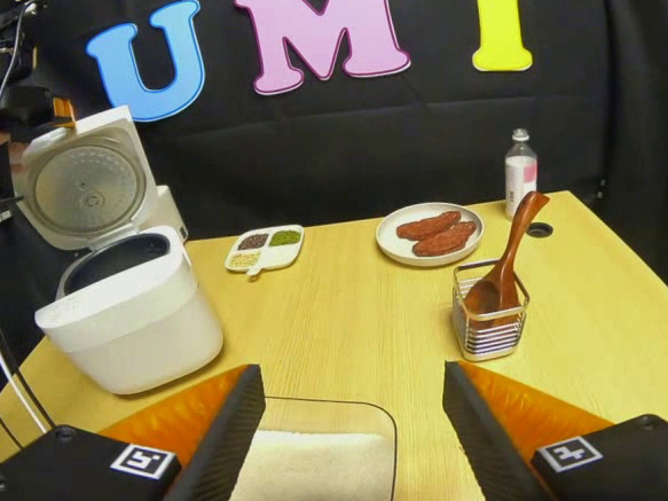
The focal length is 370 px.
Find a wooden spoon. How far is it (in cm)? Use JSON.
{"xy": [492, 296], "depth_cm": 41.2}
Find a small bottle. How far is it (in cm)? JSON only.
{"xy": [517, 158], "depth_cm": 62.7}
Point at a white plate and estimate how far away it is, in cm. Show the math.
Location: (395, 244)
Opposite edges: (376, 234), (481, 234)
Apparent size = 481 − 376 = 105 px
True size ≈ 20.3 cm
Depth = focal length × true size / apparent size = 370 × 20.3 / 105 = 71.5 cm
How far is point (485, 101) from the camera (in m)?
0.806
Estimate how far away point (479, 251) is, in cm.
61.6
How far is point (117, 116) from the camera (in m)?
0.468
